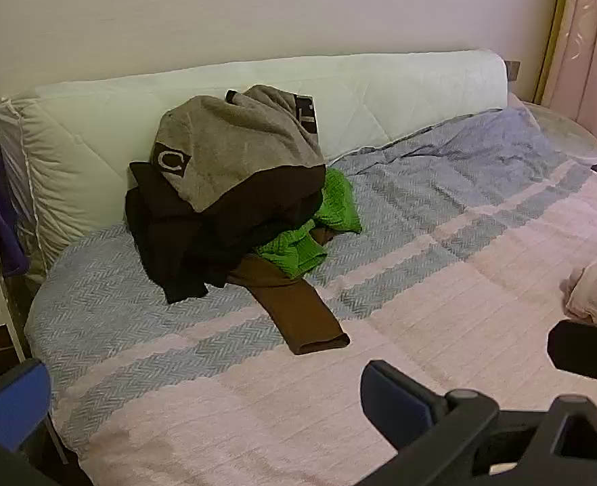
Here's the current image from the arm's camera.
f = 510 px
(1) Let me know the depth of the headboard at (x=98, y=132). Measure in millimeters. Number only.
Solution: 873
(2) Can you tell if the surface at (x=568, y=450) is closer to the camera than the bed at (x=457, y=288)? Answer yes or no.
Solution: yes
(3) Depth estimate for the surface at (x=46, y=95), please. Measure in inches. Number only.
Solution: 33
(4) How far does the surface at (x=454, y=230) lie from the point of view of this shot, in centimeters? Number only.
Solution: 110
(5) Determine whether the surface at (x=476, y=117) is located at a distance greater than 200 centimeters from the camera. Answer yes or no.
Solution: no
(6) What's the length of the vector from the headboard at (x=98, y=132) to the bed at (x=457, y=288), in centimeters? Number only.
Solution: 75
